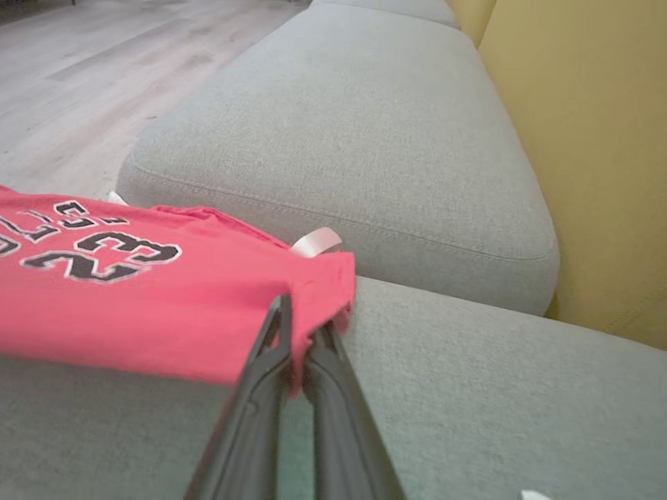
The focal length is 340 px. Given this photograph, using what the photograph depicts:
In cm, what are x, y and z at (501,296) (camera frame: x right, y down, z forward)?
(18.3, 5.2, 39.1)

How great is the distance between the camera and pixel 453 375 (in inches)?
8.43

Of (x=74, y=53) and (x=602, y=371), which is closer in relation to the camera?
(x=602, y=371)

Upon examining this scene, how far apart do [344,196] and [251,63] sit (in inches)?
14.91

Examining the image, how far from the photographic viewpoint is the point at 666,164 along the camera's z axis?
37.1 centimetres

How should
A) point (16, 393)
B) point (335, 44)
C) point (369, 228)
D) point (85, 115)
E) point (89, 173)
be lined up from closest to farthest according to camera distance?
point (16, 393) → point (369, 228) → point (335, 44) → point (89, 173) → point (85, 115)

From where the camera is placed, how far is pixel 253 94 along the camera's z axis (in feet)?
1.652

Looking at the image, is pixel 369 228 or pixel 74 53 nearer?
pixel 369 228

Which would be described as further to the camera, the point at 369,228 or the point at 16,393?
the point at 369,228

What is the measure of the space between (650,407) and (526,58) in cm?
76.9

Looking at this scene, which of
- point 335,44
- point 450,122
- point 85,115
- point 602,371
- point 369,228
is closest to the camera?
point 602,371

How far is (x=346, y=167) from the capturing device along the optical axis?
0.408 meters

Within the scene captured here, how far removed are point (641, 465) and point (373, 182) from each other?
1.029ft

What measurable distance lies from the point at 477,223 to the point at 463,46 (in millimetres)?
778

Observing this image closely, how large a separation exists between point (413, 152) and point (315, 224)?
0.543ft

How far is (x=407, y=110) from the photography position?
53.2 cm

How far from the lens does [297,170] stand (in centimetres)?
39.6

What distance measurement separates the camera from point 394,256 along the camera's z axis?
1.244 feet

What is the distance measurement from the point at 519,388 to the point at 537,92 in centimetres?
65.4

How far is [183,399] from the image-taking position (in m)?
0.162

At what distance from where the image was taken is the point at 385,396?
0.189 meters

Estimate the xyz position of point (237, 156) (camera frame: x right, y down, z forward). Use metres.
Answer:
(-0.113, -0.109, 0.399)

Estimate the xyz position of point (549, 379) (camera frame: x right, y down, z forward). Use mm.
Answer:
(142, 85, 231)
